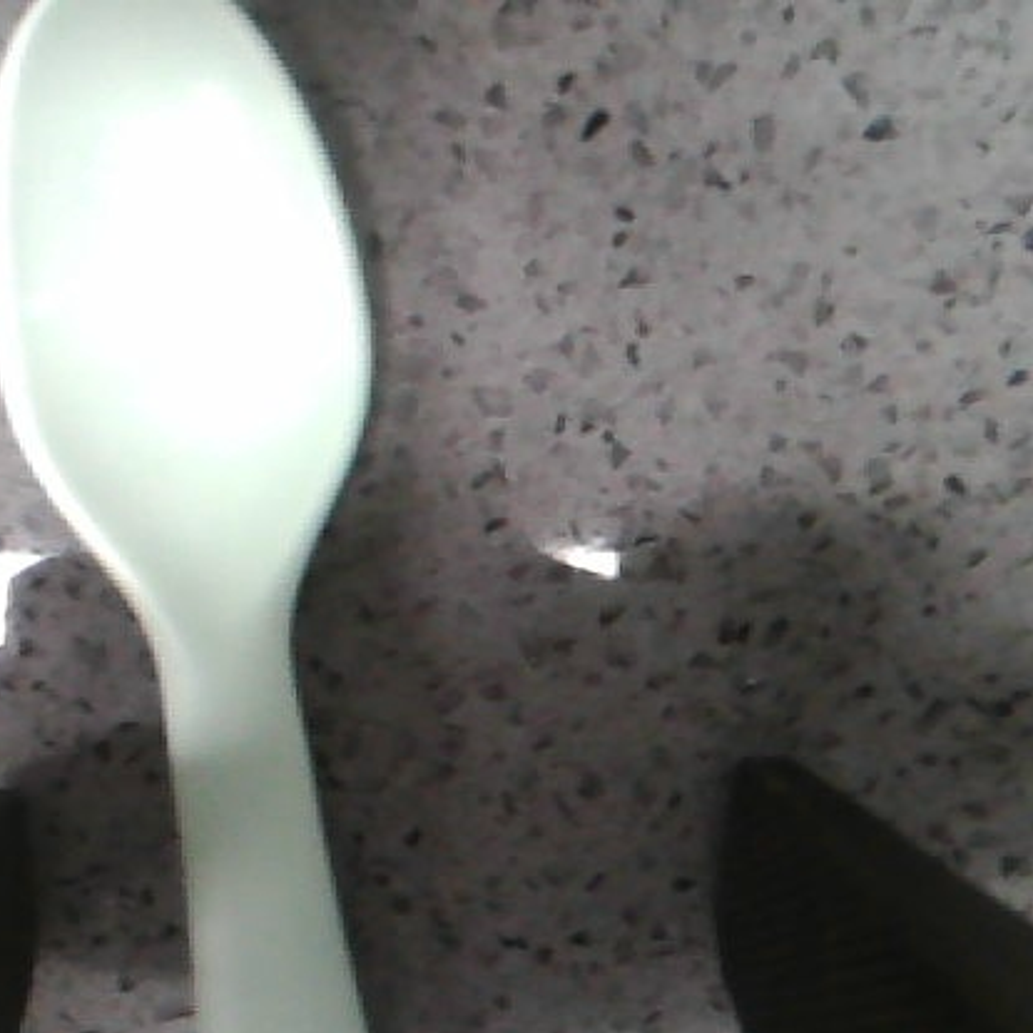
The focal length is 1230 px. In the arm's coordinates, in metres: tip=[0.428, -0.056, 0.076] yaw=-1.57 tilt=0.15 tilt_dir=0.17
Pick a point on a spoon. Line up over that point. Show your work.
Spoon: at (168, 247)
Spot straight below the gripper: (375, 830)
Gap right in the picture ≈ -0.018 m
Gap up in the picture ≈ 0.056 m
Picture right, in the arm's axes = (cos(yaw), sin(yaw)) = (cos(-1.57), sin(-1.57)) = (0.001, -1.000)
Picture up, in the arm's axes = (-sin(yaw), cos(yaw)) = (1.000, 0.001)
Move = gap right × picture right + gap up × picture up = -0.018 × (0.001, -1.000) + 0.056 × (1.000, 0.001) = (0.056, 0.018) m
Goal = tip + move = (0.428, -0.056) + (0.056, 0.018) = (0.484, -0.038) m
Length of the move = √(0.056² + 0.018²) = 0.059 m
Lined up already (within 0.02 m)? 0.059 ≥ 0.02, so no
